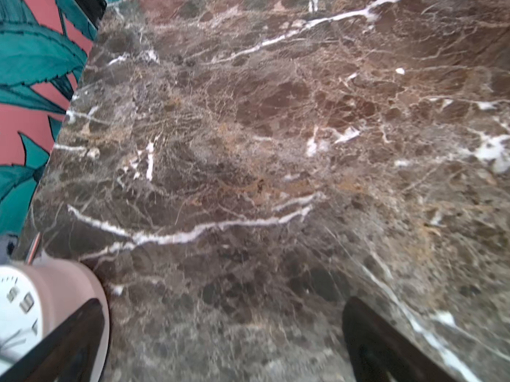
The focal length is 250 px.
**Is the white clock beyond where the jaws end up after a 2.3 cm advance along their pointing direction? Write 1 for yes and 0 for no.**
1

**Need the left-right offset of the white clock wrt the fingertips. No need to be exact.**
Left by 15 cm.

